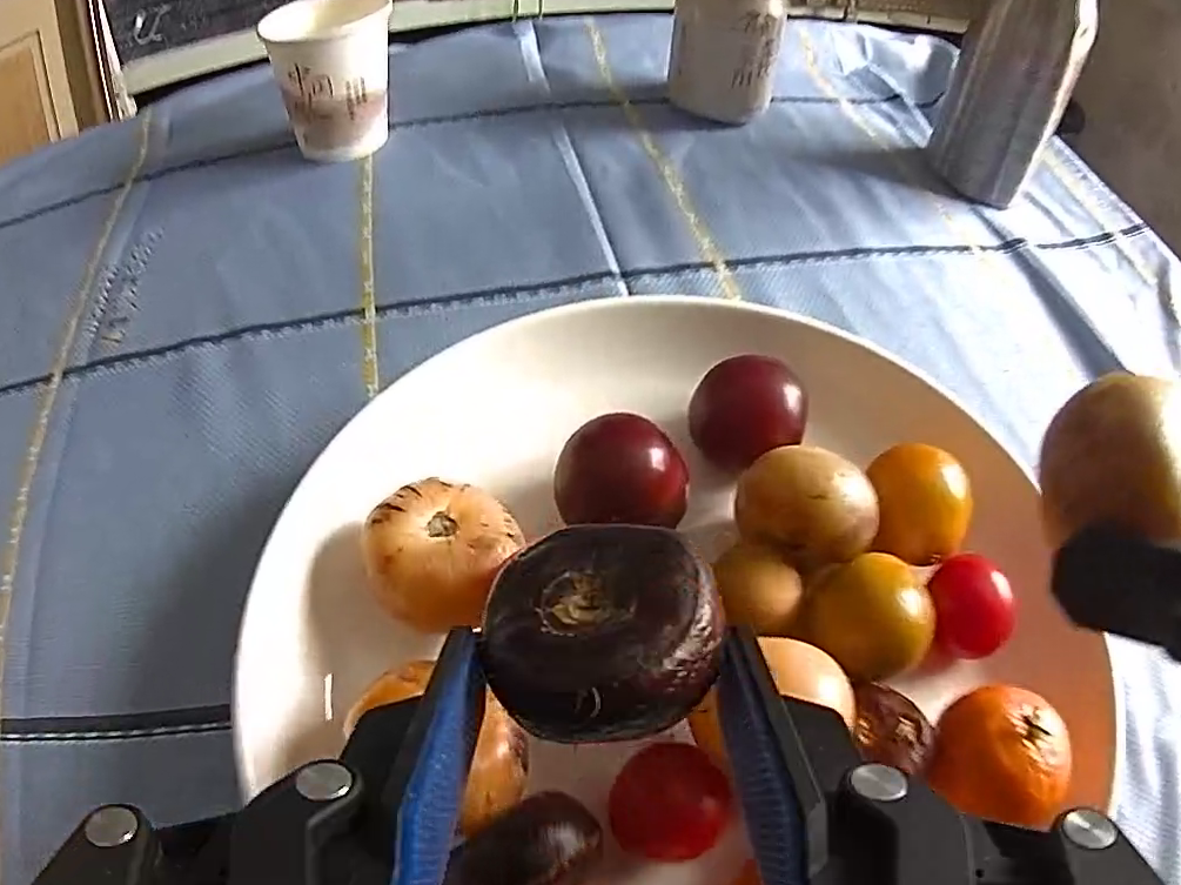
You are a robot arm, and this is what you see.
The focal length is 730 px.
The breadth of the dark wrinkled fruit at (602,634) is about 39 millimeters.
In the comparison between the white plate at (328,516) and the yellowish apple at (1136,458), the closer to the camera is the yellowish apple.
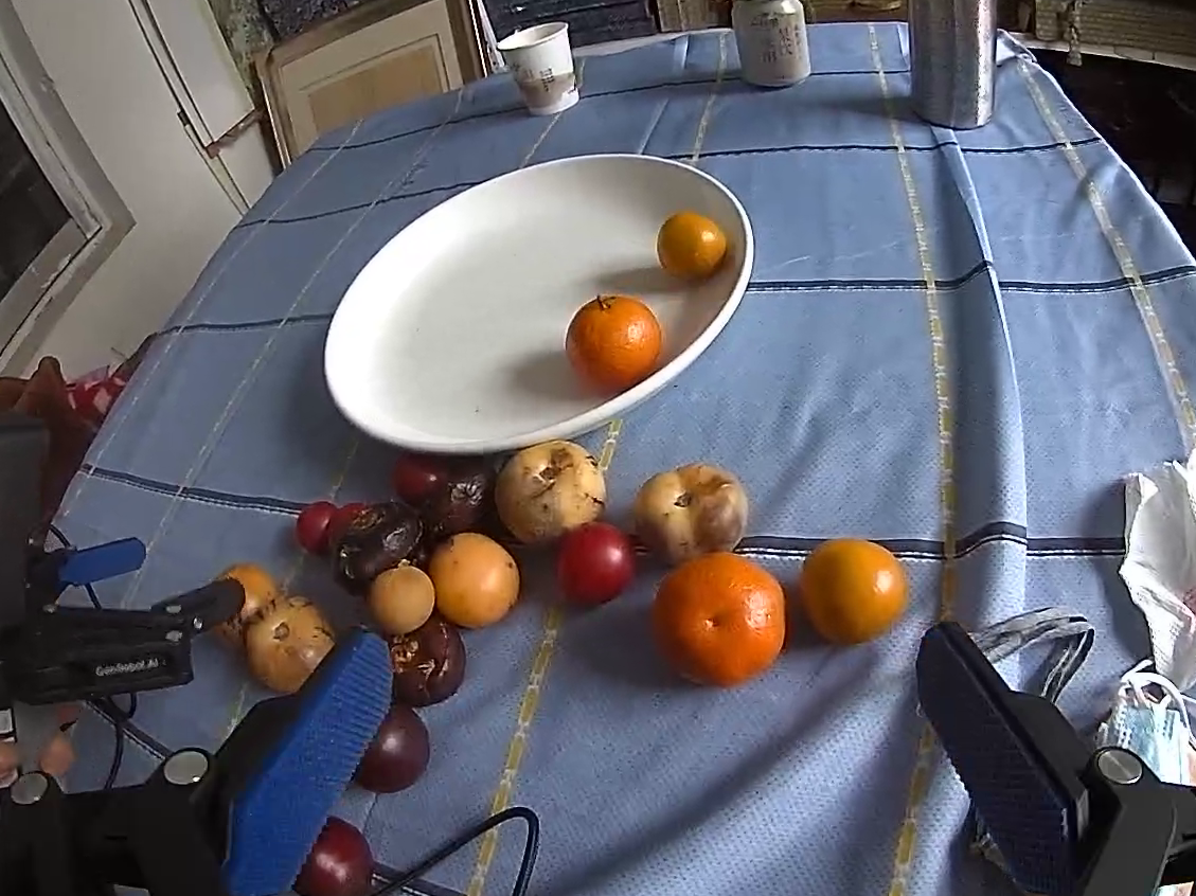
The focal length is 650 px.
In the comparison between the large orange at (719,620) and the steel bottle at (952,0), the closer to the camera is the large orange.
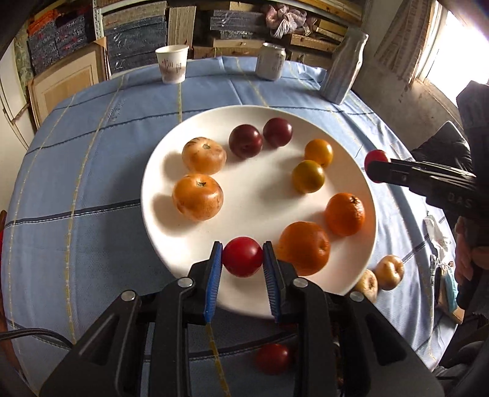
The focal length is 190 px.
In the comparison between the red tomato at (242,256) and the tabletop at (92,183), the closer to the camera is the red tomato.
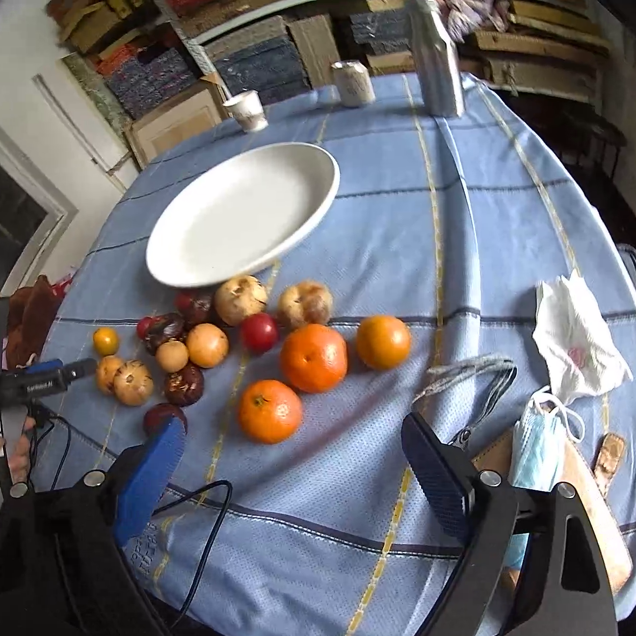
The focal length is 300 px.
In the comparison between the strap at (466,370) and the face mask at (535,452), the closer to the camera is the face mask.
